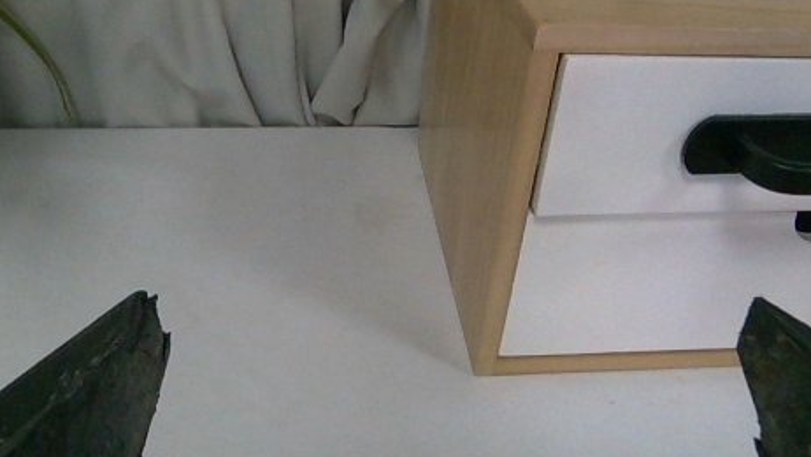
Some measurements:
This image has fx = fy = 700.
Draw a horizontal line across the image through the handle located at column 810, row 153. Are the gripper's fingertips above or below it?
Below

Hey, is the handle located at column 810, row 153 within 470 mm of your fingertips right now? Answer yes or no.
Yes

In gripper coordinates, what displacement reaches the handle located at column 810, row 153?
Right 173 mm, down 67 mm, forward 183 mm

